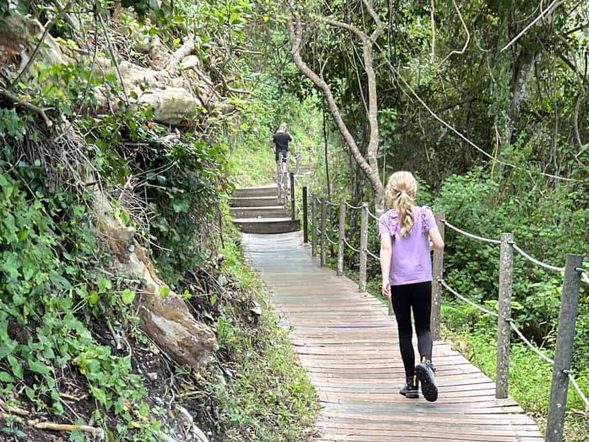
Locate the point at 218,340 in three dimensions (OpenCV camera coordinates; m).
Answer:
(-0.51, 0.78, 5.05)

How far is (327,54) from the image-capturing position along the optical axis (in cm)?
1258

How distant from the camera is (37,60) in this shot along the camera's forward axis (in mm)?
3125

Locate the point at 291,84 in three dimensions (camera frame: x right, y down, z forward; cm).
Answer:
(-7, -257, 1397)

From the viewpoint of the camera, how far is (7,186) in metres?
3.32

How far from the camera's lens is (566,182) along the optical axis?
1061 cm

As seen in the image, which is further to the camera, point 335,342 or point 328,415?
point 335,342

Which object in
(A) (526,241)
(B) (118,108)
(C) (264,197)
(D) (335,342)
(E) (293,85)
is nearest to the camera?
(B) (118,108)

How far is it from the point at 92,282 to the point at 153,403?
671 millimetres

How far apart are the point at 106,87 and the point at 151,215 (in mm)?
1165

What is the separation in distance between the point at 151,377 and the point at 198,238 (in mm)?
1558

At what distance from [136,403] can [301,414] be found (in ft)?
6.44

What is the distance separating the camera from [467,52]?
462 inches

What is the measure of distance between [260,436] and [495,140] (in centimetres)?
807

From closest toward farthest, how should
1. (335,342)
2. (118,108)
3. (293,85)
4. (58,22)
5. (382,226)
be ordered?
(58,22) < (118,108) < (382,226) < (335,342) < (293,85)

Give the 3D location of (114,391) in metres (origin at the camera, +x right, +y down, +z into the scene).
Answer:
(-0.82, 0.77, 3.44)

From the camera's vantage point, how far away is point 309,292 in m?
9.84

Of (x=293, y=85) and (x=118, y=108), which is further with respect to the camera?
(x=293, y=85)

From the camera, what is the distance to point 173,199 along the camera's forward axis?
485cm

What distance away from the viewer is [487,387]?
581cm

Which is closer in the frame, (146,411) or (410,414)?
(146,411)

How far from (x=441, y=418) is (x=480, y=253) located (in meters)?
6.50

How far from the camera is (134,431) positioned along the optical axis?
11.2 feet
